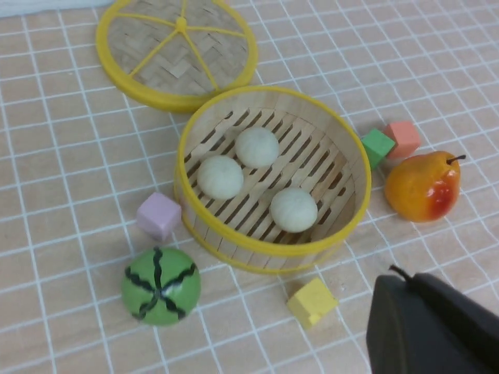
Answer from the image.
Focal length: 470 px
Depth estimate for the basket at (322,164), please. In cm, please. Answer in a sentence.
Measured from the camera, the basket at (322,164) is 57.1 cm away.
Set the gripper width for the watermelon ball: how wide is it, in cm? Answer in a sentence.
The physical width of the watermelon ball comes out to 7.1 cm.
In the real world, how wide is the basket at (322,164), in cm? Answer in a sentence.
Edge to edge, the basket at (322,164) spans 21.4 cm.
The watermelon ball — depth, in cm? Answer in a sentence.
Along the camera's viewing axis, the watermelon ball is 41.7 cm out.
